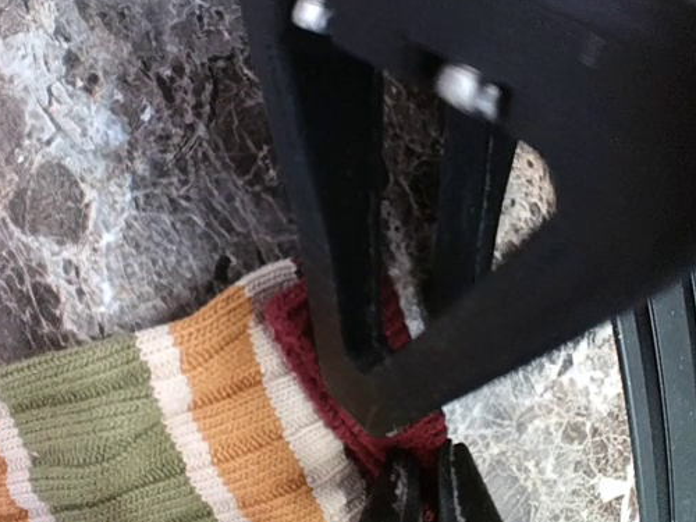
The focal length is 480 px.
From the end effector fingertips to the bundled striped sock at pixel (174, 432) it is 5.3 cm.
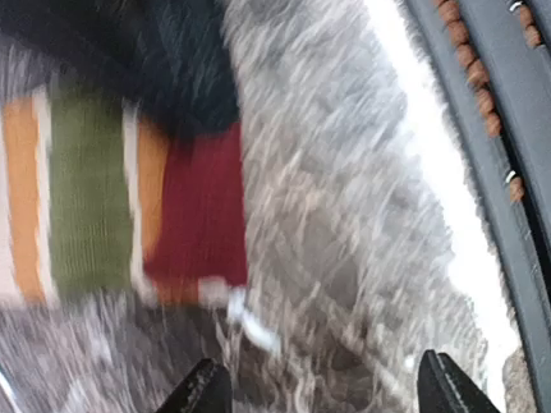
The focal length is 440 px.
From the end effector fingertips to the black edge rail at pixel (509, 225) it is 7.8 cm.
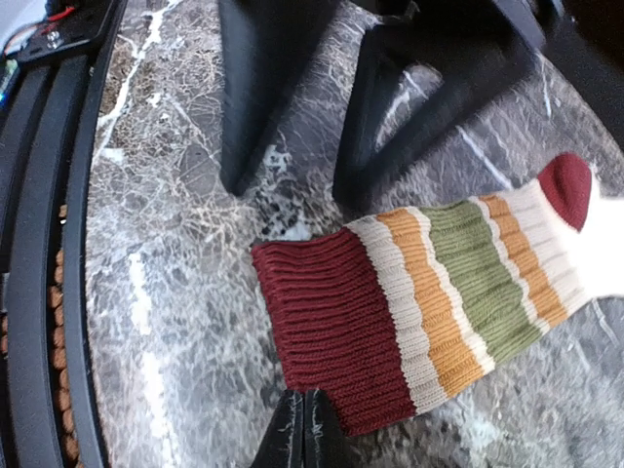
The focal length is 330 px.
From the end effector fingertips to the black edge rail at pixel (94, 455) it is 7.5 cm.
